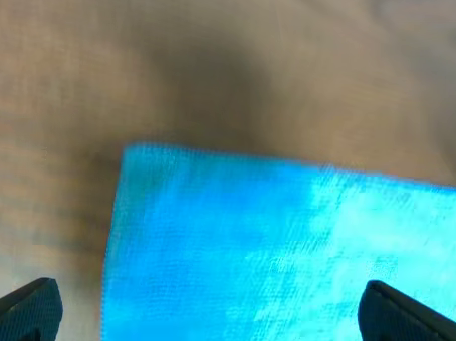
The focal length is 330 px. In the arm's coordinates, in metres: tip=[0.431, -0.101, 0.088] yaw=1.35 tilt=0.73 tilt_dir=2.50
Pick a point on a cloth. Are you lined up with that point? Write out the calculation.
Cloth: at (255, 239)
Spot straight below the gripper: (147, 271)
Gap right in the image: about 0.066 m
Gap up in the image: about 0.019 m
Image right, in the arm's axes = (cos(yaw), sin(yaw)) = (cos(1.35), sin(1.35)) = (0.219, 0.976)
Image up, in the arm's axes = (-sin(yaw), cos(yaw)) = (-0.976, 0.219)
Move = gap right * image right + gap up * image up = 0.066 * (0.219, 0.976) + 0.019 * (-0.976, 0.219) = (-0.004, 0.069) m
New position = tip + move = (0.431, -0.101) + (-0.004, 0.069) = (0.427, -0.032) m
Distance to move = sqrt((-0.004)^2 + 0.069^2) = 0.069 m
Lined up (within 0.02 m)? 0.069 >= 0.02, so no
